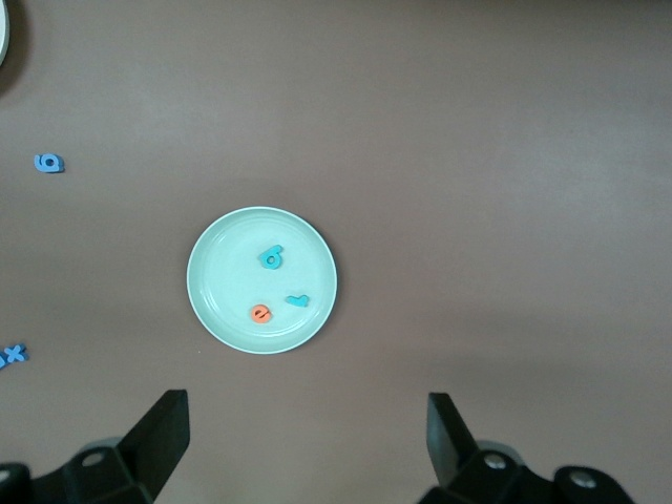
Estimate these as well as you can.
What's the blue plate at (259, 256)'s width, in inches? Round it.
8 in or so.

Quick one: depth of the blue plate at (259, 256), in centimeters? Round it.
55 cm or so.

